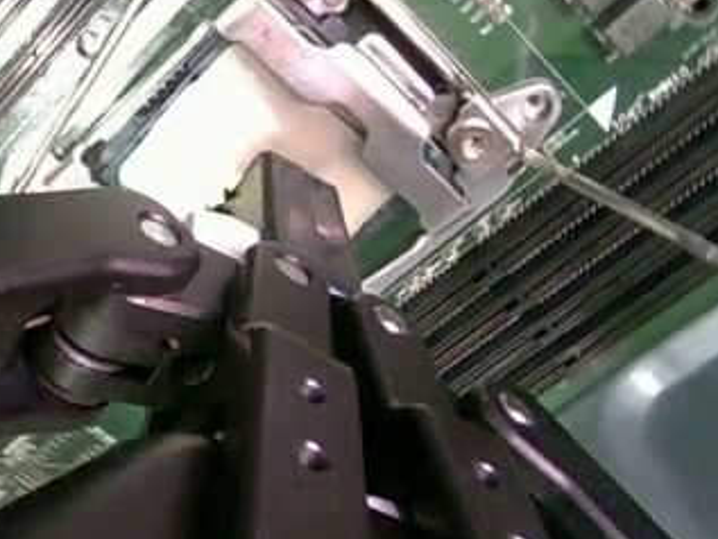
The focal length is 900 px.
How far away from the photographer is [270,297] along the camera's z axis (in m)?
0.117

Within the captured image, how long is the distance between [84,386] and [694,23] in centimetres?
12.9

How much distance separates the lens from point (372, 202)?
17.8 centimetres

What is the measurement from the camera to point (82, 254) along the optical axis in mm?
102

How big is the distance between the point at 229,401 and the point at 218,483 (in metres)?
0.014

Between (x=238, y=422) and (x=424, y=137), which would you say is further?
(x=424, y=137)

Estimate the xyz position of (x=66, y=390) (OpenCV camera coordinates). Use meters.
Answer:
(-0.037, 0.015, 0.110)

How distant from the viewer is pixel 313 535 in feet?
0.247

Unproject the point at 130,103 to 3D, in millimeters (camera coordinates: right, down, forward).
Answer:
(-44, -32, 169)

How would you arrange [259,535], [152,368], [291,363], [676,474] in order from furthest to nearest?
[676,474]
[152,368]
[291,363]
[259,535]

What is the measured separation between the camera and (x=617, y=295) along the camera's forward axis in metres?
0.201

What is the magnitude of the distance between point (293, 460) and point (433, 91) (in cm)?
10.3

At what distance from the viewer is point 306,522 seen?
7.6 cm

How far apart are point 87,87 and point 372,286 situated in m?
0.073

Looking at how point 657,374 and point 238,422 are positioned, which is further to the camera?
point 657,374

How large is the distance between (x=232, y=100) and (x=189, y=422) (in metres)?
0.078

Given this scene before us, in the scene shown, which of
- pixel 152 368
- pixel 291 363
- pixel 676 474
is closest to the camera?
pixel 291 363

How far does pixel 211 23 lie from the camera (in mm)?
164

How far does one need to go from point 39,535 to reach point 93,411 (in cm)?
4.5

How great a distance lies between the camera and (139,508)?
0.253 ft

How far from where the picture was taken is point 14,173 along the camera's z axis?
175 millimetres

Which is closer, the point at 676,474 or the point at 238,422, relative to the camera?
the point at 238,422

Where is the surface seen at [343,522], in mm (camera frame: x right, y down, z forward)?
(-1, 22, 79)
